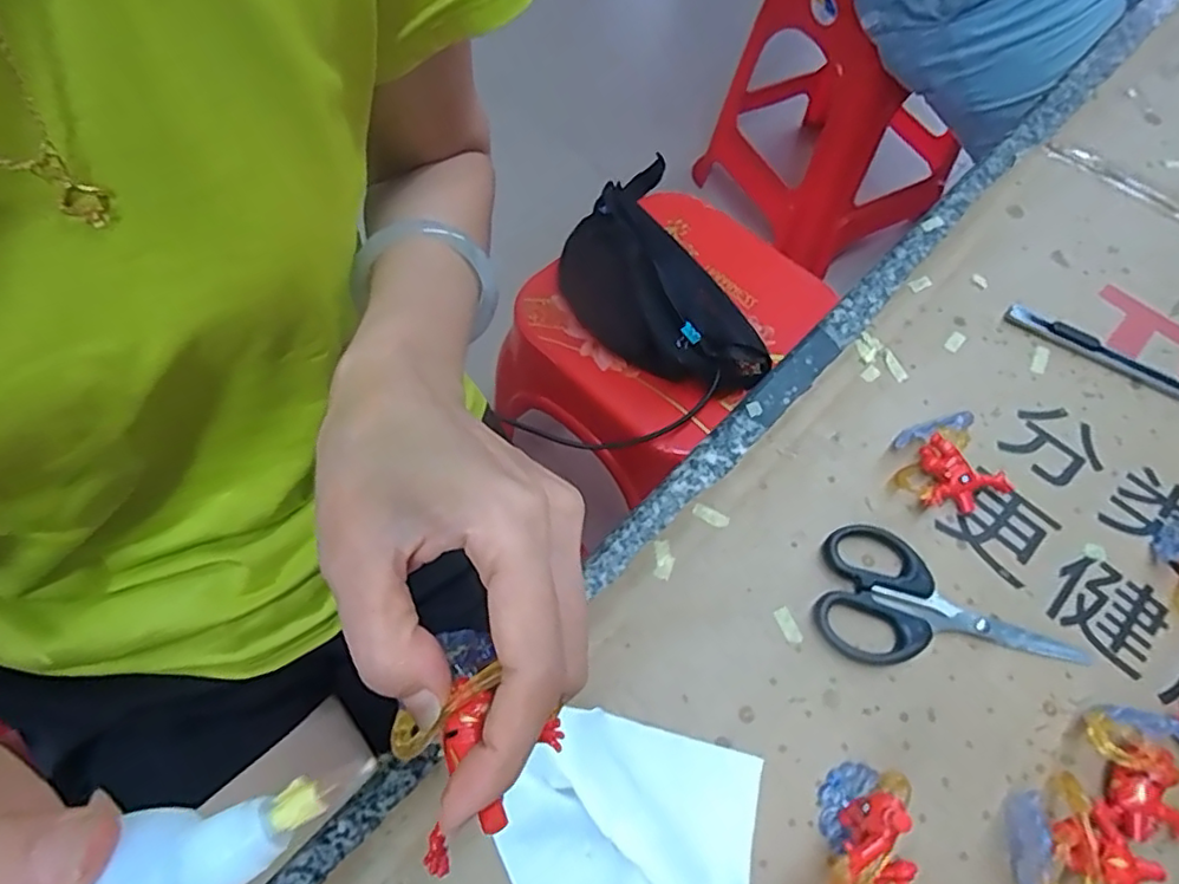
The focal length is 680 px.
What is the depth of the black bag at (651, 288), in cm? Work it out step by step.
Opposite edges: (609, 181), (727, 393)
True size across the view ≈ 24.4 cm
Size in the image = √((727 - 609)² + (393 - 181)²) = 243 px
Depth = focal length · true size / size in the image = 680 · 24.4 / 243 = 68.3 cm
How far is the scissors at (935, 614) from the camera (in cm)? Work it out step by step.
Opposite edges: (851, 524), (1077, 663)
True size across the view ≈ 12.9 cm
Size in the image = √((1077 - 851)² + (663 - 524)²) = 265 px
Depth = focal length · true size / size in the image = 680 · 12.9 / 265 = 33.1 cm
